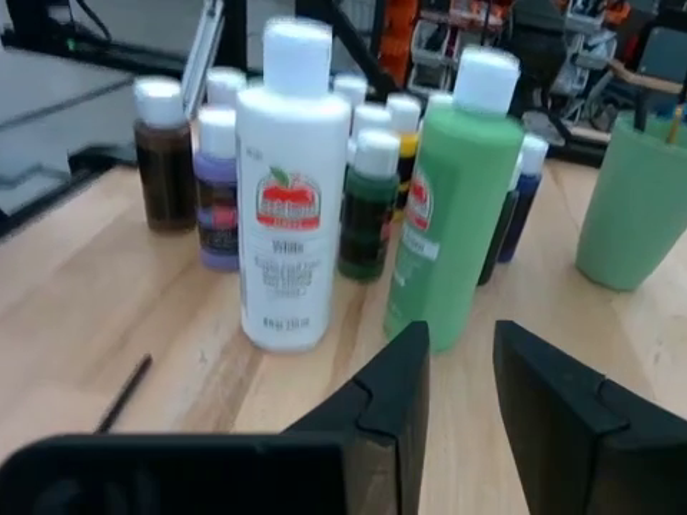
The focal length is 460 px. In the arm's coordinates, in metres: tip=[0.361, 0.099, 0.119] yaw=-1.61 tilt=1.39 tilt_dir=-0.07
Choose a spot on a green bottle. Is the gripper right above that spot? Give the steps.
Green bottle: at (471, 136)
Spot straight below the gripper: below the image
Error right in the image ≈ 0.012 m
Error up in the image ≈ 0.120 m
Image right, in the arm's axes = (cos(yaw), sin(yaw)) = (cos(-1.61), sin(-1.61)) = (-0.039, -0.999)
Image up, in the arm's axes = (-sin(yaw), cos(yaw)) = (0.999, -0.039)
Move = error right × image right + error up × image up = 0.012 × (-0.039, -0.999) + 0.120 × (0.999, -0.039) = (0.119, -0.017) m
Target = tip + move = (0.361, 0.099) + (0.119, -0.017) = (0.480, 0.082) m
Length of the move = √(0.119² + (-0.017)²) = 0.120 m
Lined up (within 0.02 m)? 0.120 ≥ 0.02, so no
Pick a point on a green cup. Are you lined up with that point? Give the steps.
Green cup: at (659, 179)
Spot straight below the gripper: below the image
Error right in the image ≈ 0.158 m
Error up in the image ≈ 0.209 m
Image right, in the arm's axes = (cos(yaw), sin(yaw)) = (cos(-1.61), sin(-1.61)) = (-0.039, -0.999)
Image up, in the arm's axes = (-sin(yaw), cos(yaw)) = (0.999, -0.039)
Move = error right × image right + error up × image up = 0.158 × (-0.039, -0.999) + 0.209 × (0.999, -0.039) = (0.203, -0.166) m
Target = tip + move = (0.361, 0.099) + (0.203, -0.166) = (0.564, -0.067) m
Length of the move = √(0.203² + (-0.166)²) = 0.262 m
Lined up (within 0.02 m)? 0.262 ≥ 0.02, so no
